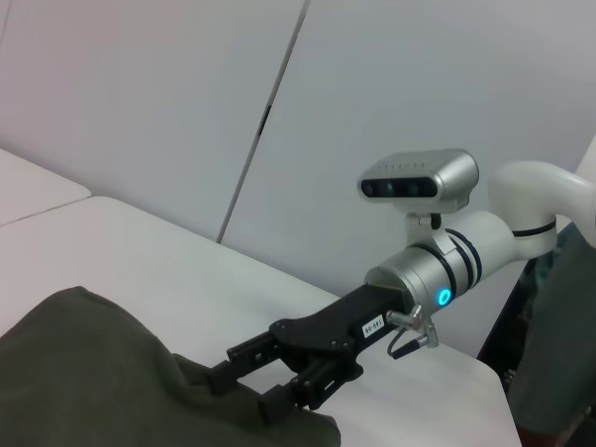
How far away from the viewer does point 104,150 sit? approx. 0.845 m
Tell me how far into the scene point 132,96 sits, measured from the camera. approx. 0.822 m
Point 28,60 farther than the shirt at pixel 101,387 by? approx. 0.387 m
